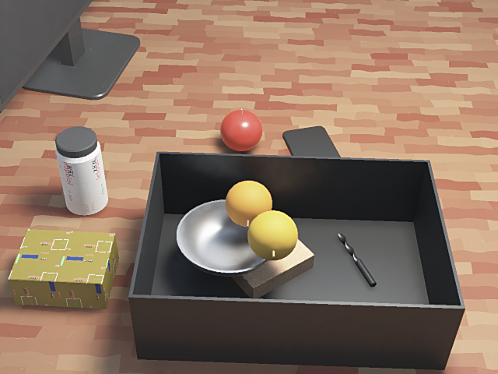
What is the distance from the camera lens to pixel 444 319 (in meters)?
0.838

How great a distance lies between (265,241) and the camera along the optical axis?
90.6 centimetres

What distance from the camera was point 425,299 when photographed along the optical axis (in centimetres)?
98.3

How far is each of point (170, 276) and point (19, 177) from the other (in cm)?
32.8

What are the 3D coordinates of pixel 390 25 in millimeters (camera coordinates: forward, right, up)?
(1529, 295, 337)

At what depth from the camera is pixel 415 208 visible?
3.521ft

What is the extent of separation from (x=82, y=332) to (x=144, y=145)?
383mm

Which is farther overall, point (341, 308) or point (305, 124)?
point (305, 124)

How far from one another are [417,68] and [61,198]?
0.719 metres

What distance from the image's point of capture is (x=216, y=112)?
1292 millimetres

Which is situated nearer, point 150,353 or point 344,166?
point 150,353

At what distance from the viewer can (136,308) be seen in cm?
84.1

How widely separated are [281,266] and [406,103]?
1.603ft

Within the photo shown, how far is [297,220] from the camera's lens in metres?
1.091

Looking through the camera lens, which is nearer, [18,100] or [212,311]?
[212,311]

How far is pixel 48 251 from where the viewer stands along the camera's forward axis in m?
0.970

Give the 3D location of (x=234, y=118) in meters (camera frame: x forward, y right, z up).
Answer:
(1.177, -0.023, 0.111)
